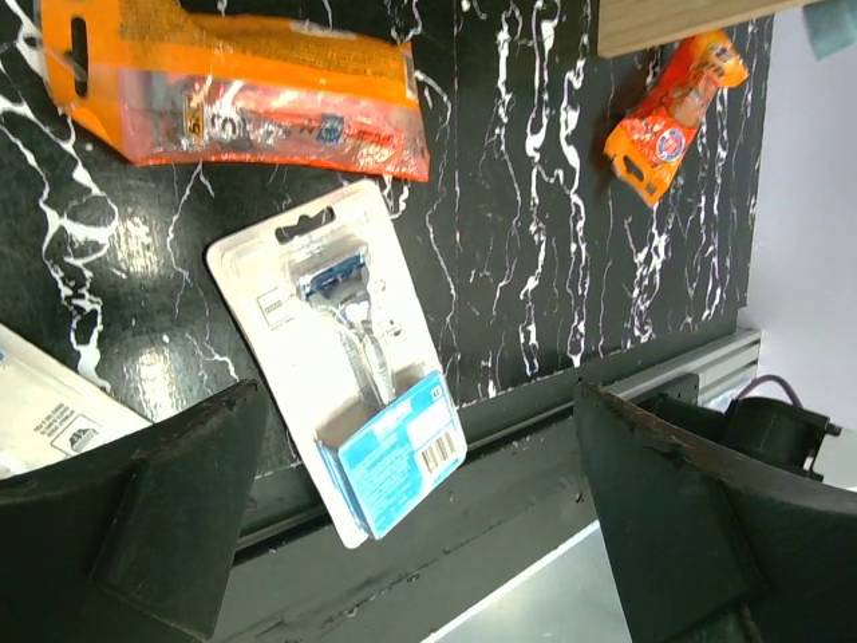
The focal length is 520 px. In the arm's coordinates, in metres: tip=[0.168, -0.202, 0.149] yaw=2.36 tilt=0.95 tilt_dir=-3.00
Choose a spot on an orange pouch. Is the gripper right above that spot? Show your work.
Orange pouch: at (647, 146)
Spot straight below the gripper: (241, 329)
Error right in the picture ≈ 0.329 m
Error up in the picture ≈ 0.122 m
Picture right, in the arm's axes = (cos(yaw), sin(yaw)) = (cos(2.36), sin(2.36)) = (-0.710, 0.704)
Picture up, in the arm's axes = (-sin(yaw), cos(yaw)) = (-0.704, -0.710)
Move = error right × picture right + error up × picture up = 0.329 × (-0.710, 0.704) + 0.122 × (-0.704, -0.710) = (-0.319, 0.145) m
Target = tip + move = (0.168, -0.202) + (-0.319, 0.145) = (-0.151, -0.057) m
Distance to move = √((-0.319)² + 0.145²) = 0.350 m
Lined up (within 0.02 m)? 0.350 ≥ 0.02, so no
